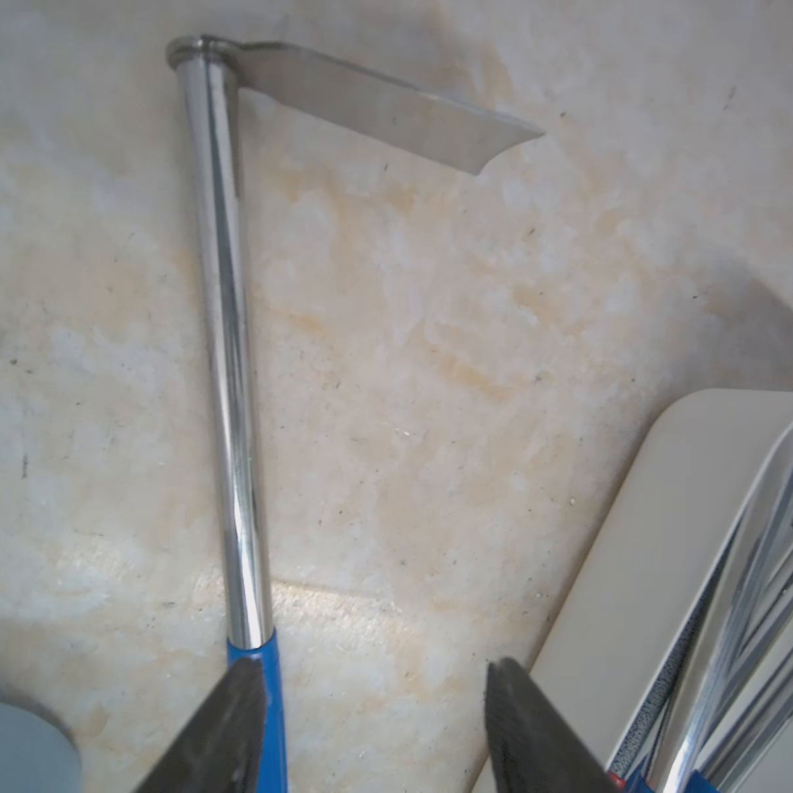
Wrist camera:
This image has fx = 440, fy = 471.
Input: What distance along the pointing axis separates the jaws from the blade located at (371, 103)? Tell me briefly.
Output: Roughly 15.7cm.
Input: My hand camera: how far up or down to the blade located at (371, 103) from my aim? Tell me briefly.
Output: Around 11.2cm up, I think.
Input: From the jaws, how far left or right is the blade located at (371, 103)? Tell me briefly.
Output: Maybe 0.6cm to the right.
